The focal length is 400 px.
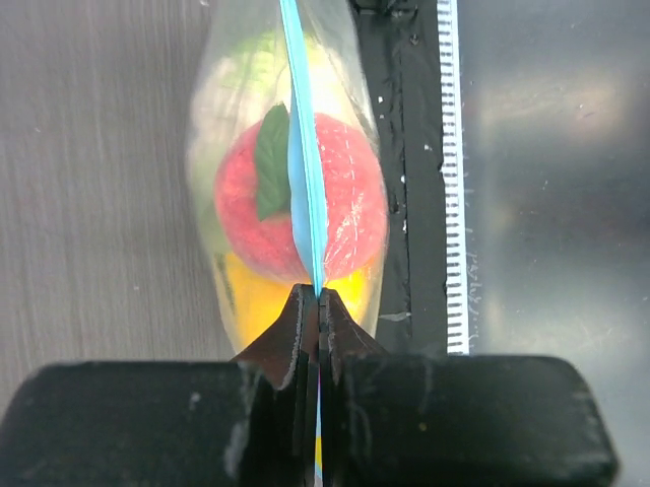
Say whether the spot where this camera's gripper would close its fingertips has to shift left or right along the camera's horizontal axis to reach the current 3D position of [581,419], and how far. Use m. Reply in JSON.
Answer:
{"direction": "right", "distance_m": 0.023}

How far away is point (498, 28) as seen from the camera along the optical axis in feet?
1.439

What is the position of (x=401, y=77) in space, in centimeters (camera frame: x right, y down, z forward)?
(8.0, -17.8, 41.9)

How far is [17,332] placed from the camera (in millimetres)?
362

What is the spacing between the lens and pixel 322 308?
0.121m

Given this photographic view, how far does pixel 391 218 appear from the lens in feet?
1.386

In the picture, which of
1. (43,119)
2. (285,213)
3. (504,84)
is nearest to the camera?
(285,213)

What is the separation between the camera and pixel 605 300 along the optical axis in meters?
0.474

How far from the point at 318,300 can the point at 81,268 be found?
330 mm

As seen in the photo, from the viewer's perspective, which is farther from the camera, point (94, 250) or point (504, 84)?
point (504, 84)

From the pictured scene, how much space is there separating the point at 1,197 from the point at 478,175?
0.471m

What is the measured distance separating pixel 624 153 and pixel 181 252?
1.703 feet

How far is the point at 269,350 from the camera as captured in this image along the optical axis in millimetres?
87

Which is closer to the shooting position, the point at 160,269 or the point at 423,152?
the point at 160,269

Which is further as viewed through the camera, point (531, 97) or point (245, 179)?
point (531, 97)

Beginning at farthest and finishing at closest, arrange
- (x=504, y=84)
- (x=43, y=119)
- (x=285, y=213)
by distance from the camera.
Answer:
(x=504, y=84)
(x=43, y=119)
(x=285, y=213)

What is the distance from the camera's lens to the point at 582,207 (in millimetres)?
465

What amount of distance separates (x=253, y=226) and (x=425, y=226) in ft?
0.993

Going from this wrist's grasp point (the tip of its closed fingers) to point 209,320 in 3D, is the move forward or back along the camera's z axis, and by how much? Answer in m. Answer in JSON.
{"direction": "forward", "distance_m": 0.244}

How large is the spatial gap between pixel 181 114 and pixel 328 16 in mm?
178

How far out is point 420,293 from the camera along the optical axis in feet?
1.409

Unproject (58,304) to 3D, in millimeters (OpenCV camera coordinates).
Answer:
(-249, 55, 368)

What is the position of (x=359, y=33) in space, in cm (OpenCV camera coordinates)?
(3.4, -22.0, 41.1)

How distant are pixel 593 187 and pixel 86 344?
57.4 cm

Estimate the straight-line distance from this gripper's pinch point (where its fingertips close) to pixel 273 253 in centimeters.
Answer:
2.4

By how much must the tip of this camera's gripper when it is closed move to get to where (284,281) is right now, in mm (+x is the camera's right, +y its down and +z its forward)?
(-13, -4, 9)

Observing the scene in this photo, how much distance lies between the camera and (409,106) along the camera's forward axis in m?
0.422
